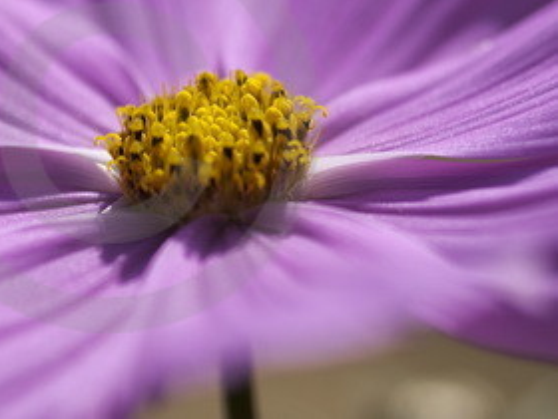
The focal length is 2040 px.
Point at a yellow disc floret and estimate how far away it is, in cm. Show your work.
Pixel: (214, 146)
Edge pixels: (110, 164), (313, 126)
Span in the image = √((313 - 110)² + (164 - 126)²) = 207 px
Actual span ≈ 1.2 cm
Distance = focal length × actual span / span in the image = 2040 × 1.2 / 207 = 11.8 cm
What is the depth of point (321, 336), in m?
0.09
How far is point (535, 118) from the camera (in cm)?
11.6
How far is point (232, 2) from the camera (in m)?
0.15
